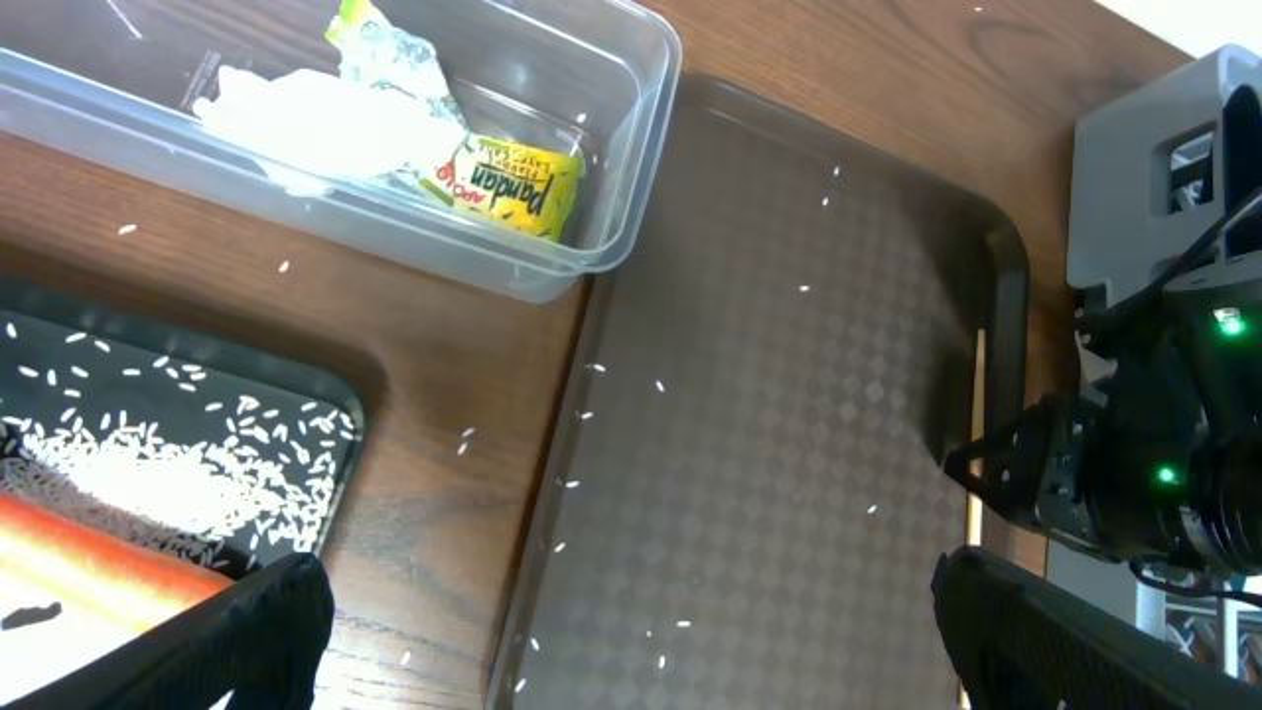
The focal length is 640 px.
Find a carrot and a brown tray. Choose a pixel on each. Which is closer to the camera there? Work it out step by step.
Carrot: at (129, 582), depth ≈ 24.8 cm
Brown tray: at (821, 273), depth ≈ 40.9 cm
Compare the depths: 24.8 < 40.9
Closer to the camera: carrot
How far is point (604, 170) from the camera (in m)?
0.351
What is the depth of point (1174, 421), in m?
0.276
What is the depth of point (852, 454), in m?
0.390
